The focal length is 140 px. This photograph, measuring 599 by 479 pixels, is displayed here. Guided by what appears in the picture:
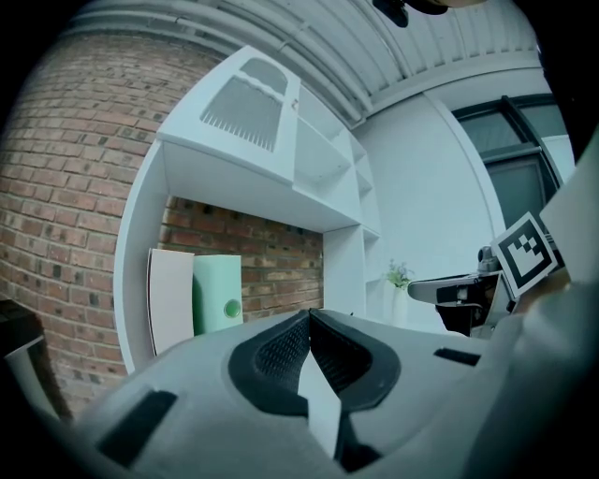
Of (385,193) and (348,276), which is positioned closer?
(348,276)

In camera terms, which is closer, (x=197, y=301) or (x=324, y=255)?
(x=197, y=301)

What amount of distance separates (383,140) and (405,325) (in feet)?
4.797

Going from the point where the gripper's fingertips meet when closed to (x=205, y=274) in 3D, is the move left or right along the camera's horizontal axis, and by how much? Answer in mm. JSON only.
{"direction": "left", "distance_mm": 168}

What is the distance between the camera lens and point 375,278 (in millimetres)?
650

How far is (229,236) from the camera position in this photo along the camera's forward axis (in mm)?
507

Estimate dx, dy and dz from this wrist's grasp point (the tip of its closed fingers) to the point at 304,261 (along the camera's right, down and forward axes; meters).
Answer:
(-0.001, 0.062, 0.644)

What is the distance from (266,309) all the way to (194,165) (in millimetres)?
566

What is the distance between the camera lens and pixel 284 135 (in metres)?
0.327

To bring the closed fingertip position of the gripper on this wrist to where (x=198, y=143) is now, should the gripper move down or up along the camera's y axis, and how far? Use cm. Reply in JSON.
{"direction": "up", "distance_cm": 22.2}

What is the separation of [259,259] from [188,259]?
1.389ft

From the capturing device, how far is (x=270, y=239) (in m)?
0.632

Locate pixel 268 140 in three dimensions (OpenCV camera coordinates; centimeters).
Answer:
(-8.5, -24.1, 29.6)

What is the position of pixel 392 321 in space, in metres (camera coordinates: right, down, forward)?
(0.427, 0.390, 0.558)

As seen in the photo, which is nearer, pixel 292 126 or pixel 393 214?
pixel 292 126

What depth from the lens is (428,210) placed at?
2.536 feet

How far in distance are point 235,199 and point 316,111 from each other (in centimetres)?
67.4

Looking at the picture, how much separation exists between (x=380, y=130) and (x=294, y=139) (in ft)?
4.401

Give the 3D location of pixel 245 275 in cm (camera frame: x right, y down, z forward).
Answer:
(-22.8, 14.1, 52.8)

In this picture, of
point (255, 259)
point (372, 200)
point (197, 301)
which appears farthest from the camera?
point (372, 200)

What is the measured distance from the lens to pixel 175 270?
0.480ft

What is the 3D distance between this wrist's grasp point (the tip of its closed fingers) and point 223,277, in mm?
153

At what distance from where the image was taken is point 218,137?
0.686 ft

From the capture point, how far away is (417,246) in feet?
2.609

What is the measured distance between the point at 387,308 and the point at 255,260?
29.11 inches

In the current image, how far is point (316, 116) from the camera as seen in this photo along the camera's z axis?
2.088ft

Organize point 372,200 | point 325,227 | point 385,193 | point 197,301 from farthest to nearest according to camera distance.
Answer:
point 385,193 > point 372,200 > point 325,227 > point 197,301
